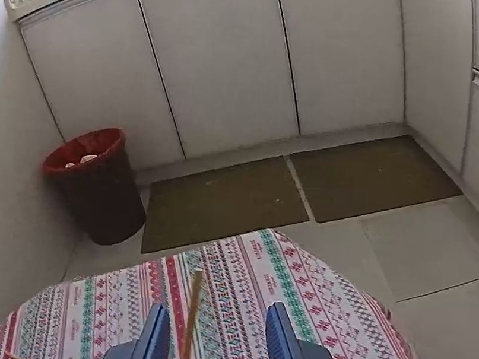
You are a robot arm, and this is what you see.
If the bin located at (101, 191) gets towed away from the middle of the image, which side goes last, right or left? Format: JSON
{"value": "right"}
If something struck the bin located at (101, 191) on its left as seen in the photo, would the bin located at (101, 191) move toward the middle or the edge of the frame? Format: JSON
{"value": "the middle"}
